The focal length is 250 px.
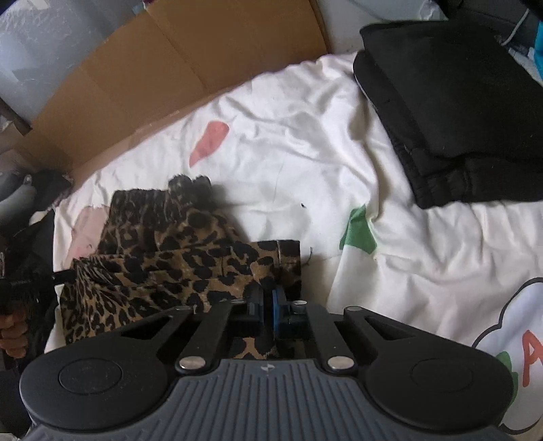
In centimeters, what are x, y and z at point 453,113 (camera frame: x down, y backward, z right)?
(-10.1, -15.9, 15.9)

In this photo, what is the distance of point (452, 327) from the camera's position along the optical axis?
0.137 meters

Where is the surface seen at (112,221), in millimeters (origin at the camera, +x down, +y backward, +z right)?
(-11, -253, -181)

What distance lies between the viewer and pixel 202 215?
224mm

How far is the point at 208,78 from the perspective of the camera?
1.266 feet

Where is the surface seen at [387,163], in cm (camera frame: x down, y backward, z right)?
(-6.1, -20.8, 10.7)

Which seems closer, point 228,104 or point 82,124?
point 228,104

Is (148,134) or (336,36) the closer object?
(336,36)

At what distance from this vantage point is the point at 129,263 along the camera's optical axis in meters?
0.214

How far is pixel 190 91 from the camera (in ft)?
1.344

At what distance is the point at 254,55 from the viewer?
34.4 centimetres

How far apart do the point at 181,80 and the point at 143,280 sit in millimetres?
370

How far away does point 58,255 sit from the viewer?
35.1 centimetres

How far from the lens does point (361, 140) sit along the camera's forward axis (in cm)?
22.5

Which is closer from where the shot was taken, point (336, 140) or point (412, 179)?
point (412, 179)

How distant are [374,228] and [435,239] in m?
0.053

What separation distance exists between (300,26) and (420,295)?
0.385 meters

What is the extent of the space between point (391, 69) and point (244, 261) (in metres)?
0.253

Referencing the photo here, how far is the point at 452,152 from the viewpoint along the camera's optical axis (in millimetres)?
155

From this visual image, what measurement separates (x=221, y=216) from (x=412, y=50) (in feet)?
0.921

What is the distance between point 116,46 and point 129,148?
23.1cm

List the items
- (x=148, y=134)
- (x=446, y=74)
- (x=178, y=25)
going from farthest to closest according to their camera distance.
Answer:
(x=148, y=134) > (x=178, y=25) > (x=446, y=74)

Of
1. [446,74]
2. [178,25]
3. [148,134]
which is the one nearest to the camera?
[446,74]
